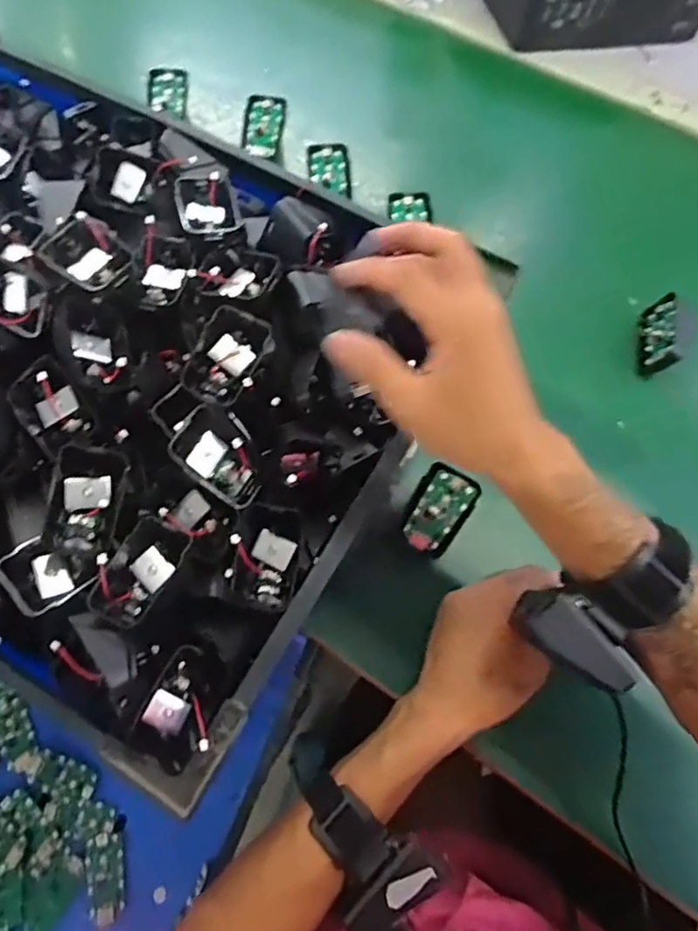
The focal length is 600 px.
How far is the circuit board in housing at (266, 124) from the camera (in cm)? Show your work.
Edge pixels: (269, 95), (259, 157)
Actual size ≈ 6.6 cm
Size in the image = √((269 − 259)² + (157 − 95)²) = 63 px
Depth = focal length × actual size ÷ size in the image = 600 × 6.6 ÷ 63 = 62.9 cm
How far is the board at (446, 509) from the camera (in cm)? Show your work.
Edge pixels: (460, 471), (413, 549)
Actual size ≈ 6.9 cm
Size in the image = √((460 − 413)² + (549 − 471)²) = 91 px
Depth = focal length × actual size ÷ size in the image = 600 × 6.9 ÷ 91 = 45.5 cm
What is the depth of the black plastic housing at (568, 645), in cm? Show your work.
Edge pixels: (524, 594), (636, 683)
Actual size ≈ 8.0 cm
Size in the image = √((636 − 524)² + (683 − 594)²) = 143 px
Depth = focal length × actual size ÷ size in the image = 600 × 8.0 ÷ 143 = 33.6 cm
